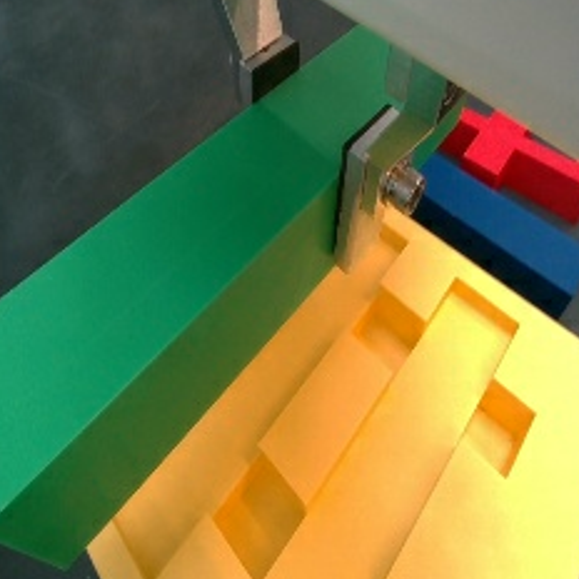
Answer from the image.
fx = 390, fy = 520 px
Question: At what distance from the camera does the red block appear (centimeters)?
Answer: Approx. 32.2 centimetres.

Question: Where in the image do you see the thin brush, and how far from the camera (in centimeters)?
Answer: Not in frame.

